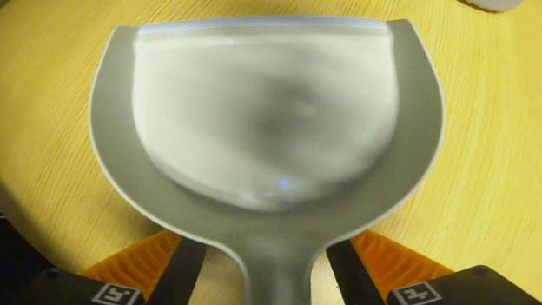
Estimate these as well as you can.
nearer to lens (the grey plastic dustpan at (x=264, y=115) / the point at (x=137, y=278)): The point at (x=137, y=278)
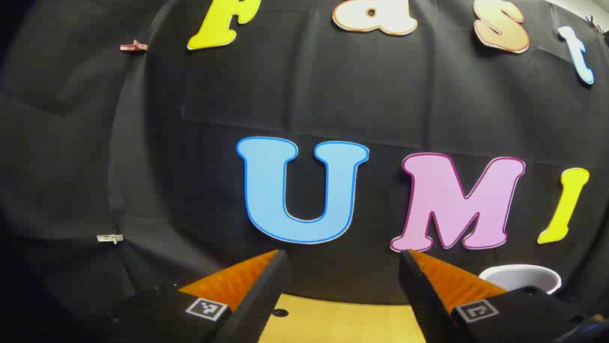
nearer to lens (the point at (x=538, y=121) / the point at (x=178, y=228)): The point at (x=538, y=121)
